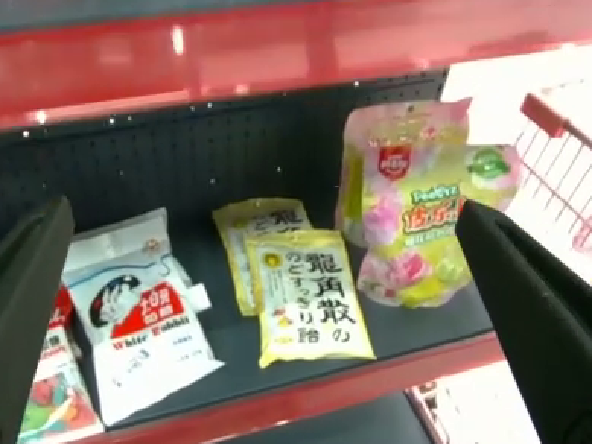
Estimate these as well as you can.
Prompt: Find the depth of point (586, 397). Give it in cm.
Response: Looking through the camera, point (586, 397) is about 8.9 cm away.

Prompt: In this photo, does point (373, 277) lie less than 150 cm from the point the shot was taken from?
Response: Yes

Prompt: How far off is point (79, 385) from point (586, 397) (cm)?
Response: In the real scene, point (586, 397) and point (79, 385) are separated by 50.7 cm, point to point.

